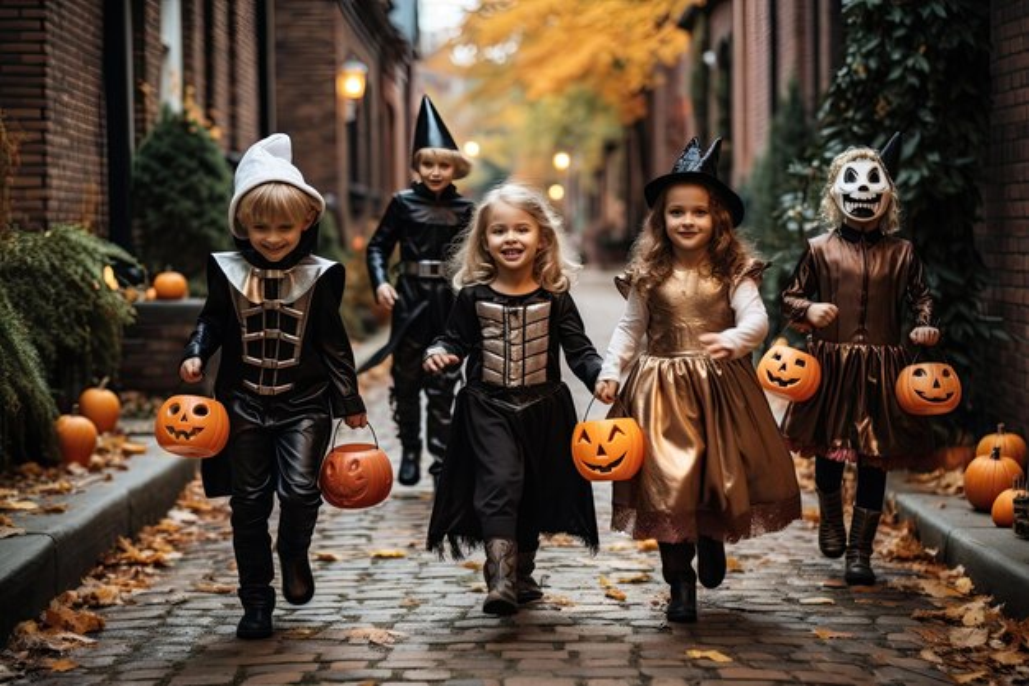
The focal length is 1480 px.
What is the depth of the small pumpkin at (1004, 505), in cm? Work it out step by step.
Opposite edges: (1009, 488), (1000, 527)
Actual size ≈ 18.0 cm
Size in pixels = √((1009 − 1000)² + (527 − 488)²) = 40 px
Distance from the camera = focal length × actual size / size in pixels = 1480 × 18.0 / 40 = 666.0 cm
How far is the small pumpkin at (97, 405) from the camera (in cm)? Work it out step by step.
Opposite edges: (88, 387), (114, 429)
Actual size ≈ 30.2 cm
Size in pixels = √((114 − 88)² + (429 − 387)²) = 49 px
Distance from the camera = focal length × actual size / size in pixels = 1480 × 30.2 / 49 = 912.2 cm
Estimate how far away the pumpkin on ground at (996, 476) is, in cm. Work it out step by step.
Opposite edges: (970, 504), (1014, 460)
Actual size ≈ 29.6 cm
Size in pixels = √((1014 − 970)² + (504 − 460)²) = 62 px
Distance from the camera = focal length × actual size / size in pixels = 1480 × 29.6 / 62 = 706.6 cm
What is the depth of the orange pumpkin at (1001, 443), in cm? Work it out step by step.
Opposite edges: (978, 441), (1028, 452)
Actual size ≈ 26.6 cm
Size in pixels = √((1028 − 978)² + (452 − 441)²) = 51 px
Distance from the camera = focal length × actual size / size in pixels = 1480 × 26.6 / 51 = 771.9 cm
